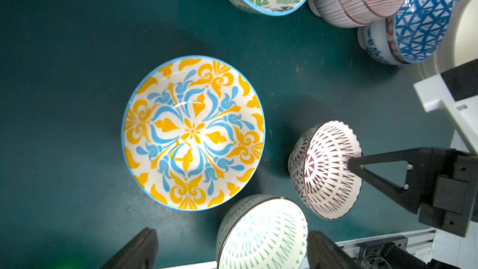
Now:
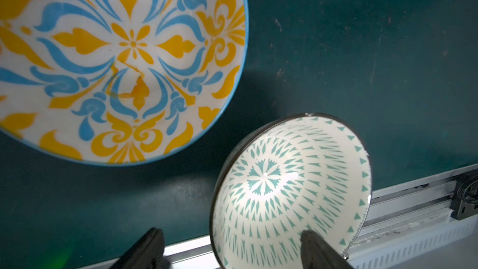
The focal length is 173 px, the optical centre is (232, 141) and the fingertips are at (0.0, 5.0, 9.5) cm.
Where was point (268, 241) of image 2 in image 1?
out of view
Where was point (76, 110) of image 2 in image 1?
[158, 169]
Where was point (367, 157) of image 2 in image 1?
[307, 225]
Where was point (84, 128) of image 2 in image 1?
[164, 182]
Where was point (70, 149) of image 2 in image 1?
[161, 196]
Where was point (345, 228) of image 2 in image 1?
out of view
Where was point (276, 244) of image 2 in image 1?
out of view
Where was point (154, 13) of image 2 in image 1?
[209, 118]
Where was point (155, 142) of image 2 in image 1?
[202, 199]
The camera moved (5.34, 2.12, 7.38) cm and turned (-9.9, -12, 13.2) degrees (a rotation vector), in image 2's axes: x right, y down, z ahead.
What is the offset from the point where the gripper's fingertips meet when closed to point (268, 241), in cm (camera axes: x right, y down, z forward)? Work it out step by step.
In image 1: out of view, so can't triangulate
Depth by eye ~ 14.4 cm
Right of the camera ~ 3.0 cm
Down from the camera ~ 7.8 cm
From the fingertips = (right, down, depth) - fingertips = (3.0, 7.8, 14.4) - (0.0, 5.0, 9.5) = (3.0, 2.8, 4.9) cm
Between the fingers? no
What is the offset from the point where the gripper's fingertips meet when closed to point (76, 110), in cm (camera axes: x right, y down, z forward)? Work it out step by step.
In image 1: (158, 169)
Lens distortion: small
Without the rotation = (158, 169) rotated by (9.9, 12, -13.2) degrees = (203, 149)
Shift in x = 203 - 76 = 127 px
Pixels from centre = 203 - 232 = -29 px
Depth = (focal length * move right - pixels from centre * move ahead) / shift = (173 * 5.34 - (-29) * 7.38) / 127 = (923.82 - (-214.02)) / 127 = 1137.84 / 127 = 9.0 cm
Right of the camera ~ -8.2 cm
Down from the camera ~ -1.5 cm
From the fingertips = (right, down, depth) - fingertips = (-8.2, -1.5, 9.0) - (0.0, 5.0, 9.5) = (-8.2, -6.5, -0.5) cm
Between the fingers? no
